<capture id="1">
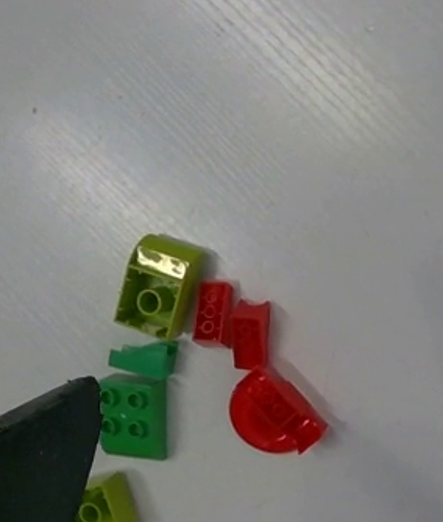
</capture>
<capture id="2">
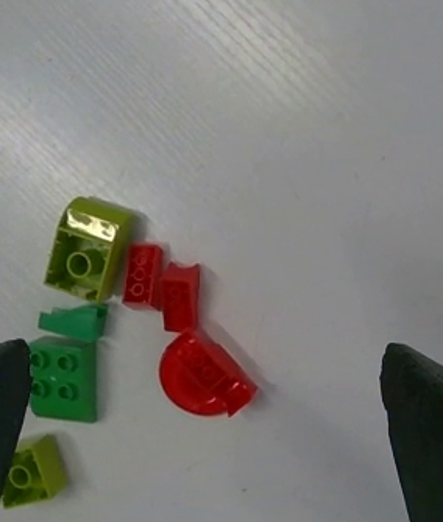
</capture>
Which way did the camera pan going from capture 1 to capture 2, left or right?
right
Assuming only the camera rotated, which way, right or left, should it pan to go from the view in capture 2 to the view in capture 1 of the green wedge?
left
